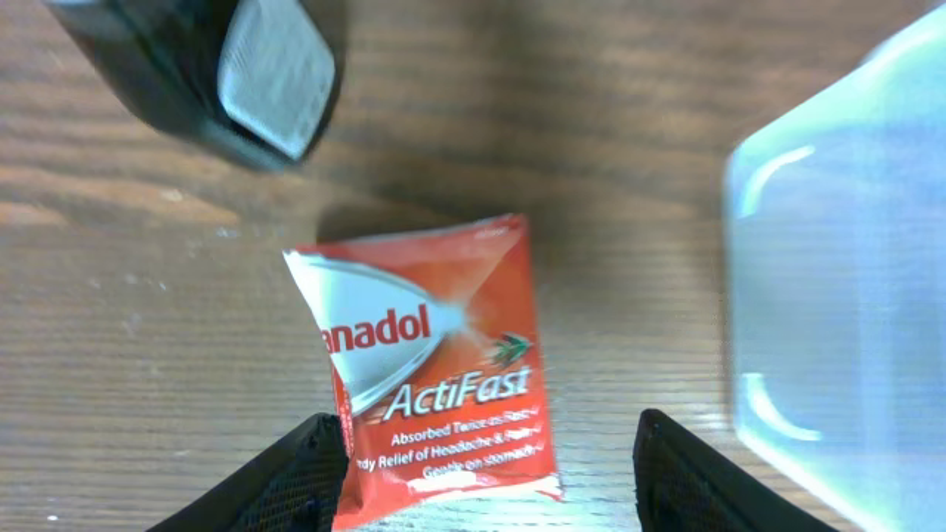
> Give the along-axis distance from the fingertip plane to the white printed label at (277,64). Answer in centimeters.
6.1 centimeters.
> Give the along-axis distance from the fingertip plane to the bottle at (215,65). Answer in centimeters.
4.0 centimeters.
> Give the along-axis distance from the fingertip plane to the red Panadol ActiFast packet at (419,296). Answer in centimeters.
4.2 centimeters.
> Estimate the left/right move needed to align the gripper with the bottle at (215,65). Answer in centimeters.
5.5 centimeters left.
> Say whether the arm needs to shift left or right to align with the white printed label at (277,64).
Left.
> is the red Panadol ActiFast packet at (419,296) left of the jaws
Yep.
